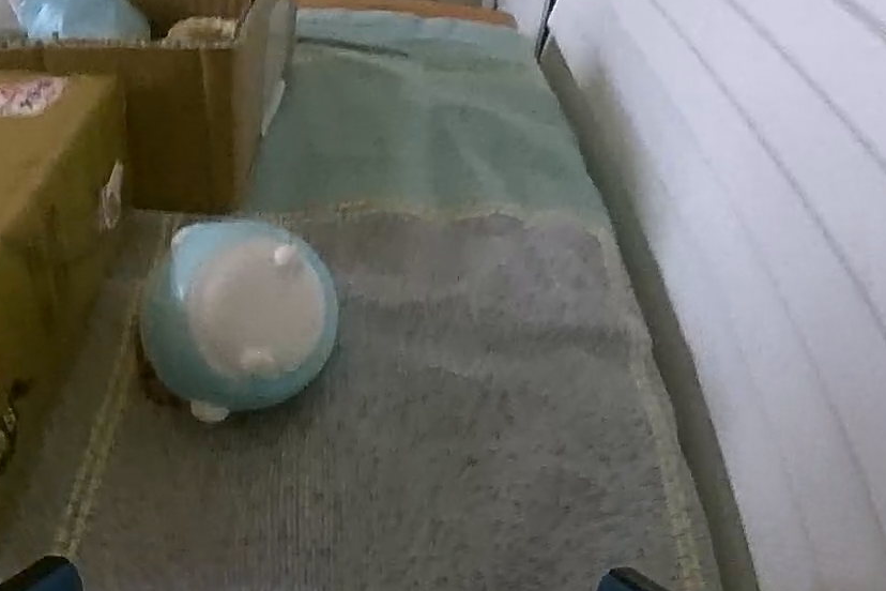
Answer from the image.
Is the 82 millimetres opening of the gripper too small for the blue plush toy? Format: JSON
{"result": false}
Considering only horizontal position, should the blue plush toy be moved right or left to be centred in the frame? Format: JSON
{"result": "right"}
